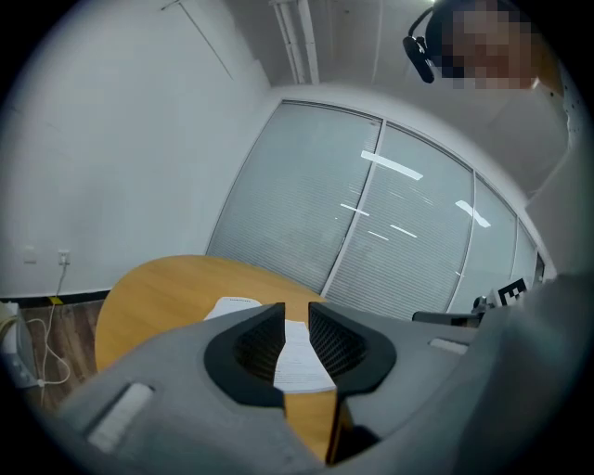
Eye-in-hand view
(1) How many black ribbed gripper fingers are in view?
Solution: There are two black ribbed gripper fingers.
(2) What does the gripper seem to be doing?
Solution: It seems to be reaching toward white papers on a table, perhaps to pick one up or move it.
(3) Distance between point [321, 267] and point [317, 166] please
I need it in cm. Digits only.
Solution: 81.8
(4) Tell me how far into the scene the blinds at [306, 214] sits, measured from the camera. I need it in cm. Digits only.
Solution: 106.4
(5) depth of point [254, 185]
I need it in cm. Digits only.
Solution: 118.0
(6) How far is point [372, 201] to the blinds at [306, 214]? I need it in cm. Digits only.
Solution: 52.0
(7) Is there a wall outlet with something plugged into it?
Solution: Yes, on the left wall.
